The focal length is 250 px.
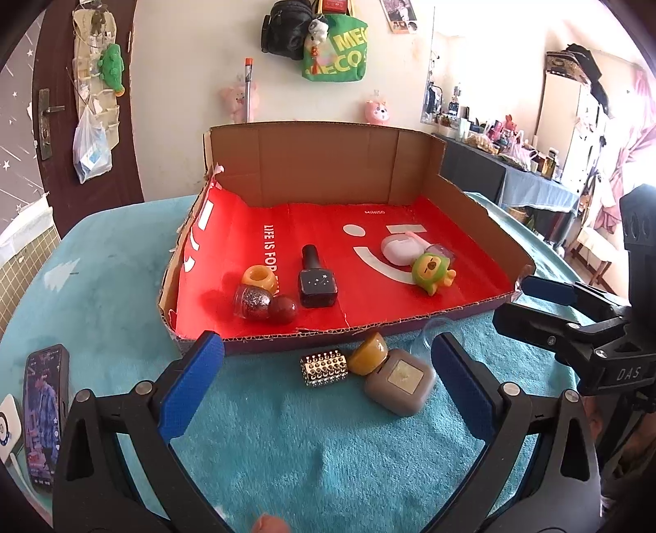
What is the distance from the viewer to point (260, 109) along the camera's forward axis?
1144mm

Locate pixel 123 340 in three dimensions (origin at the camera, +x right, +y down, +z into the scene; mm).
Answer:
(-194, 76, 176)

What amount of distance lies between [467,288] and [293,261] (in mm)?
212

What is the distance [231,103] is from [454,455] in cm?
140.8

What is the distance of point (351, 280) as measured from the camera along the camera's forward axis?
0.268 m

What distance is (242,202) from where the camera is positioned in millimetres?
363

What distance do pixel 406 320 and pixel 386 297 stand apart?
0.235 ft

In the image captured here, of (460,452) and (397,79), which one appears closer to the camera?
(460,452)

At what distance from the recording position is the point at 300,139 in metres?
0.331

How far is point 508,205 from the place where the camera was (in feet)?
3.388

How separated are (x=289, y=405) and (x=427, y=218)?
1.166ft

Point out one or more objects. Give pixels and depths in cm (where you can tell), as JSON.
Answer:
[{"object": "studded cylinder", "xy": [324, 368], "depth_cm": 16.8}, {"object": "grey square bottle", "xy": [400, 381], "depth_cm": 16.5}, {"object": "cardboard tray", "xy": [472, 312]}, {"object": "teal-covered counter", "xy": [287, 451], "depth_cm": 13.3}]

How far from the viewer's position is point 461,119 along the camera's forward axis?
1.276 metres

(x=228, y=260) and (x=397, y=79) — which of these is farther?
(x=397, y=79)

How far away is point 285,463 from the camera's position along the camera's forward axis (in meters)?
0.126

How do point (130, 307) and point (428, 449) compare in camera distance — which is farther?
point (130, 307)

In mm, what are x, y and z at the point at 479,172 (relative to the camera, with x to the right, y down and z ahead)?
(791, -457, 1073)

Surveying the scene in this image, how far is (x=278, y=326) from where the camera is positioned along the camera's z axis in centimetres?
21.3
